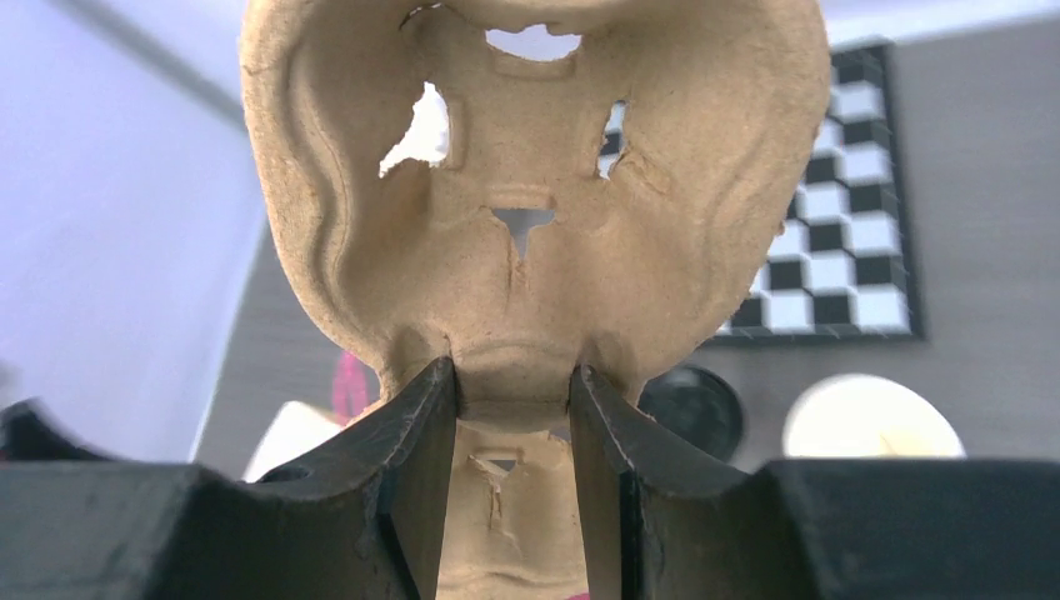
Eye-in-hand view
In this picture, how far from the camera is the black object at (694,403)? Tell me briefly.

I'd estimate 41.1 cm.

